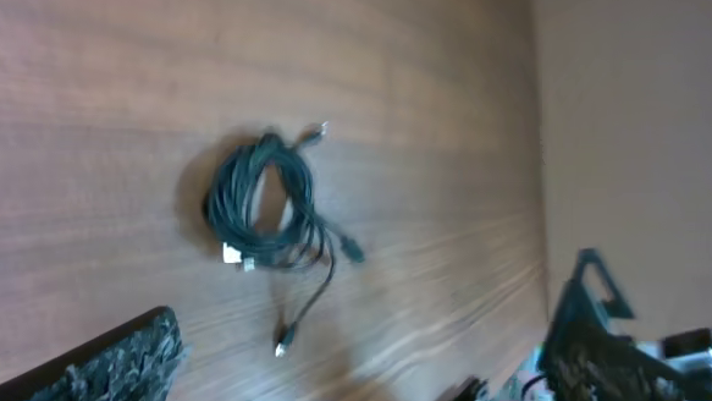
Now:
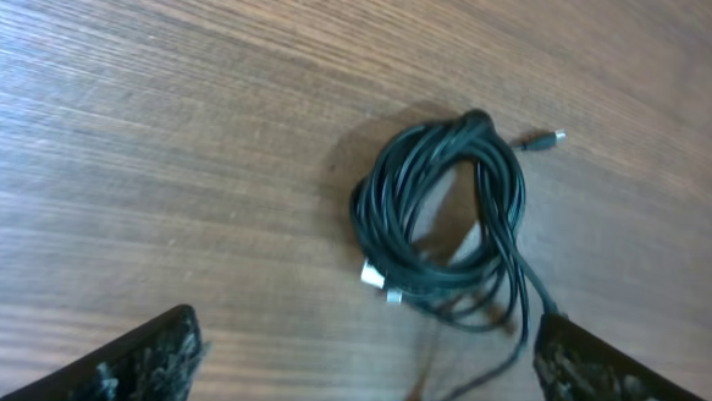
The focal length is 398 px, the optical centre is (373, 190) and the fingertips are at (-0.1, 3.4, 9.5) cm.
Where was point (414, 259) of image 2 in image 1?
[255, 237]
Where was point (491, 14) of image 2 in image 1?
[259, 60]
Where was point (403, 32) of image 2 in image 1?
[204, 89]
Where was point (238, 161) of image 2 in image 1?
[112, 212]
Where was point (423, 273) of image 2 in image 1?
[262, 245]
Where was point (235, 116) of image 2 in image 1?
[99, 181]
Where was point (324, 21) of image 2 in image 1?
[145, 96]
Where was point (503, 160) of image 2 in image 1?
[293, 158]
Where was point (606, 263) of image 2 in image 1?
[371, 199]
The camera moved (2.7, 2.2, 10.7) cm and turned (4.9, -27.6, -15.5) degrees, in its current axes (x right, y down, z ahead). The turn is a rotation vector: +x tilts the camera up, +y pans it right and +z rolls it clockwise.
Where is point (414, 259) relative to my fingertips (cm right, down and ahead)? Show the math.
In image 1: (255, 237)
Lens distortion: small, but there's too little parallax to triangulate reliably
Depth by eye ~ 18.5 cm
Right of the camera = (x - centre x) * depth / focal length = (414 - 373) * 18.5 / 398 = 1.9 cm
Down from the camera = (y - centre y) * depth / focal length = (259 - 190) * 18.5 / 398 = 3.2 cm
From the fingertips = (right, down, depth) - fingertips = (1.9, 3.2, 18.5) - (-0.1, 3.4, 9.5) = (2.0, -0.2, 9.0) cm
Between the fingers? no
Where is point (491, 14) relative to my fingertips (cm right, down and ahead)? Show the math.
In image 1: (259, 60)
Lens distortion: small
Without the rotation = (259, 60) rotated by (-4.9, 27.6, 15.5) degrees = (487, 98)
Disparity in y = 98 - 14 = 84 px
Pixels from centre = 98 - 190 = -92 px
Depth = (focal length * move down - pixels from centre * move ahead) / disparity = (398 * 2.2 - (-92) * 10.7) / 84 = (875.6 - (-984.4)) / 84 = 1860 / 84 = 22.1 cm
Right of the camera = (x - centre x) * depth / focal length = (491 - 373) * 22.1 / 398 = 6.6 cm
Down from the camera = (y - centre y) * depth / focal length = (14 - 190) * 22.1 / 398 = -9.8 cm
From the fingertips = (right, down, depth) - fingertips = (6.6, -9.8, 22.1) - (-0.1, 3.4, 9.5) = (6.7, -13.2, 12.6) cm
Between the fingers? no
